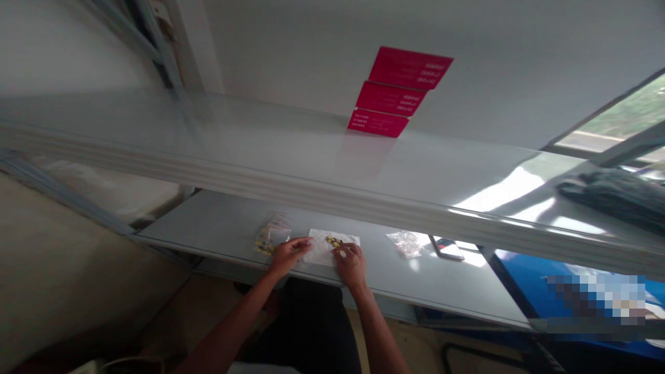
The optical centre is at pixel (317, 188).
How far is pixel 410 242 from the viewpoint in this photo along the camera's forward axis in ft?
1.895

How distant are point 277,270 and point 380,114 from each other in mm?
495

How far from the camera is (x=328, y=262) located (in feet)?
1.587

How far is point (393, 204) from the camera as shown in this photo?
0.159 meters

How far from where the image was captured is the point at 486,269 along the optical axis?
54.7 centimetres

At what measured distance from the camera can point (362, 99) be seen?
29.4 centimetres

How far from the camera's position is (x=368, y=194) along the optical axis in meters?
0.159

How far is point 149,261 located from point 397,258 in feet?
2.928

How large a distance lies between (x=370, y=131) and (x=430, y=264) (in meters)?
0.577

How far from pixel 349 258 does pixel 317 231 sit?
6.36 inches

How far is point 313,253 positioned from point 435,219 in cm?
42.0

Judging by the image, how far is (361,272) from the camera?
42.4 cm

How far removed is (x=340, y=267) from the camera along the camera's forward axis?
0.448 m

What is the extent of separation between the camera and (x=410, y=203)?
0.157 m

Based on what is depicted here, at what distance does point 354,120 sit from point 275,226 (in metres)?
0.466

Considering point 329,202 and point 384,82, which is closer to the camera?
point 329,202

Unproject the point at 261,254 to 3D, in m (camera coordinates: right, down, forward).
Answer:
(-0.159, 0.251, 0.475)

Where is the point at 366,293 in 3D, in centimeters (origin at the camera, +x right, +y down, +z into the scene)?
(11.6, 33.1, 39.3)

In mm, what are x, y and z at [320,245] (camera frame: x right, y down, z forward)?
(10, 240, 523)
